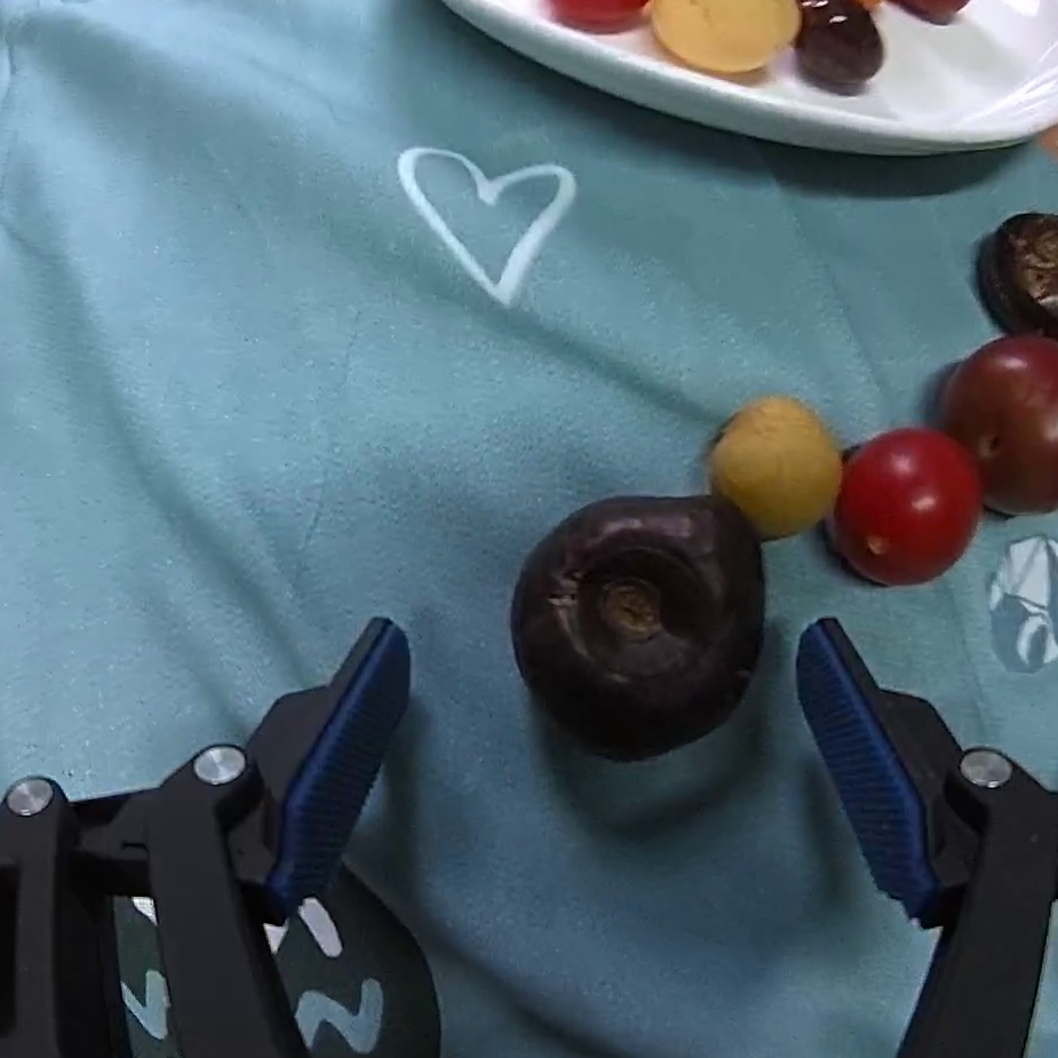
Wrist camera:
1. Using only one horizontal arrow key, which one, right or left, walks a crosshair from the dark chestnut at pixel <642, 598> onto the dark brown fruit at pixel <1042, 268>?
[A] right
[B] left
A
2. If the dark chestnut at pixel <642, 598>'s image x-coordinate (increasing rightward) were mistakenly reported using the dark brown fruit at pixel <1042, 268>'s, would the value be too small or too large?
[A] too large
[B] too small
A
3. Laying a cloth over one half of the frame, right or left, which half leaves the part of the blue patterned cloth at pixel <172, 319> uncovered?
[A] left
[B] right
B
